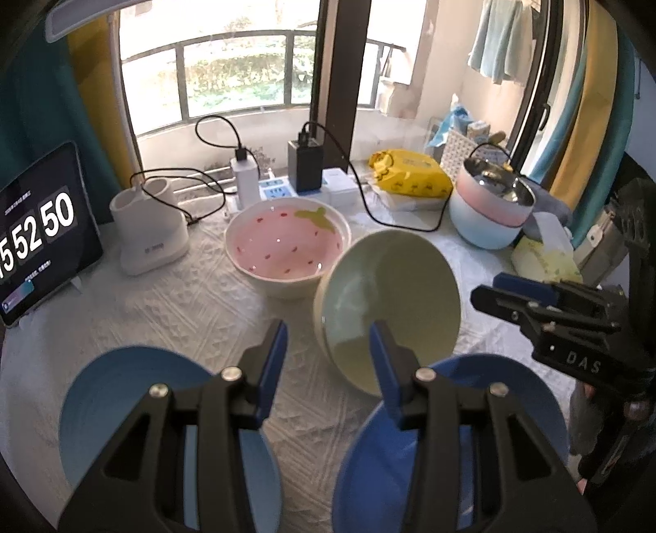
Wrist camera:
**Question:** Please compare pixel [177, 363] and the pink strawberry bowl at [287, 246] and say which is nearer to the camera.
**Answer:** Pixel [177, 363] is closest.

**Question:** From the camera's viewpoint, is the tabletop at [197, 312] closer in than pixel [342, 399]? Return a boolean.
**Answer:** false

**Question:** Give the 3D distance separating pixel [191, 217] and the tabletop at [197, 312]. (Unit: millimetres)
**Answer:** That's roughly 150 mm.

**Question:** What is the distance between the pink strawberry bowl at [287, 246] and pixel [342, 399], measured point to point? (Unit: millimetres)
**Answer:** Approximately 171 mm.

